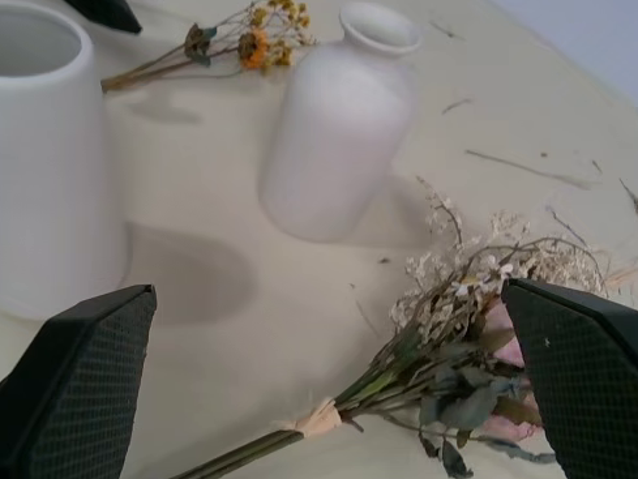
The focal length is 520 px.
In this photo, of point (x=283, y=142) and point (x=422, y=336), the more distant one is point (x=283, y=142).
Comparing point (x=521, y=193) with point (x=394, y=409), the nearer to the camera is point (x=394, y=409).
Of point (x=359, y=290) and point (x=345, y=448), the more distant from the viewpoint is point (x=359, y=290).
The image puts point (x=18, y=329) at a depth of 25.8 cm.
